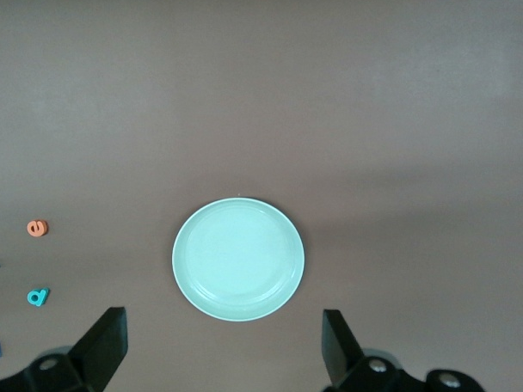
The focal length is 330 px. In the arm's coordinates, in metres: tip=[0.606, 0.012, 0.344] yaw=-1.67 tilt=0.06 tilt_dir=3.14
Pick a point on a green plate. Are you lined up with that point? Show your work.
Green plate: at (239, 258)
Spot straight below the gripper: (238, 197)
Gap right in the picture ≈ -0.001 m
Gap up in the picture ≈ -0.101 m
Picture right, in the arm's axes = (cos(yaw), sin(yaw)) = (cos(-1.67), sin(-1.67)) = (-0.099, -0.995)
Picture up, in the arm's axes = (-sin(yaw), cos(yaw)) = (0.995, -0.099)
Move = gap right × picture right + gap up × picture up = -0.001 × (-0.099, -0.995) + (-0.101) × (0.995, -0.099) = (-0.100, 0.011) m
Target = tip + move = (0.606, 0.012) + (-0.100, 0.011) = (0.506, 0.023) m
Distance to move = √((-0.100)² + 0.011²) = 0.101 m
Lined up (within 0.02 m)? 0.101 ≥ 0.02, so no
